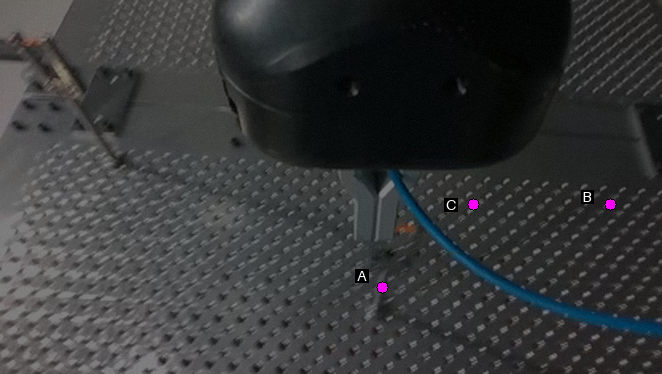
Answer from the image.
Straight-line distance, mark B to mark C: 14cm.
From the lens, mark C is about 49cm away.
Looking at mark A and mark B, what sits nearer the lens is mark A.
